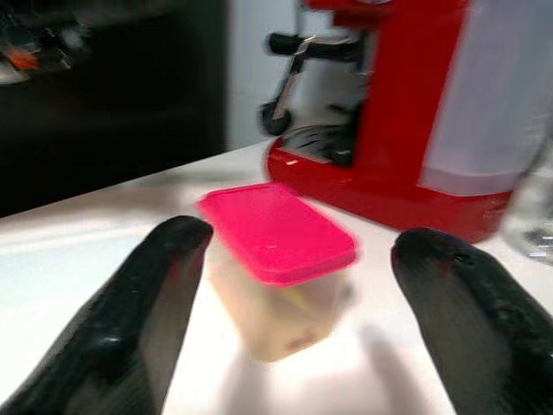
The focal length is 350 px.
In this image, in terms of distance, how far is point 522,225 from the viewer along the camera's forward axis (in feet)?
1.18

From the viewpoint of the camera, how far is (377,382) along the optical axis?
19.2 cm

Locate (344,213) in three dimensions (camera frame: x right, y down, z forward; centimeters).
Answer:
(7.6, 1.1, 37.4)

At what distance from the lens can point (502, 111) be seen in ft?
0.90

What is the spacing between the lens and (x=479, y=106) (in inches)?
10.83

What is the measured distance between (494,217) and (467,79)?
14.7cm

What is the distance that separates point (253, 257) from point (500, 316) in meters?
0.12

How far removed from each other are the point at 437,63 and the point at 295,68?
0.526 feet

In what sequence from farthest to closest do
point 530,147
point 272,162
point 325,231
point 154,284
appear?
point 272,162 > point 530,147 > point 325,231 > point 154,284

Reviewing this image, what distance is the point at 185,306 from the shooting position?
0.09 meters

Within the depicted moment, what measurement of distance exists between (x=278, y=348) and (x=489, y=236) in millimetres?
272

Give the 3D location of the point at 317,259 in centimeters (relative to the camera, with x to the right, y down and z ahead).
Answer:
(2.2, 2.9, 17.5)

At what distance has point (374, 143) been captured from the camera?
13.08 inches

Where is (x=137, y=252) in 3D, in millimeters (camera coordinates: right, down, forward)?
(-30, 11, 76)

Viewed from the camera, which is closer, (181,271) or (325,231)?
(181,271)

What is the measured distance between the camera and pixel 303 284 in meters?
0.19

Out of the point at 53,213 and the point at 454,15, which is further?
the point at 53,213

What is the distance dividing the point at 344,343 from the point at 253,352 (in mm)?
57

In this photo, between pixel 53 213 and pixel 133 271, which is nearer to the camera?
pixel 133 271

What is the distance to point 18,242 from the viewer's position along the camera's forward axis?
0.906 feet

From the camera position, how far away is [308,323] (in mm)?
202

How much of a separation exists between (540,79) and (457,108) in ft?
0.20

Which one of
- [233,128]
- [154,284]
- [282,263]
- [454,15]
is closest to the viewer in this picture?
[154,284]
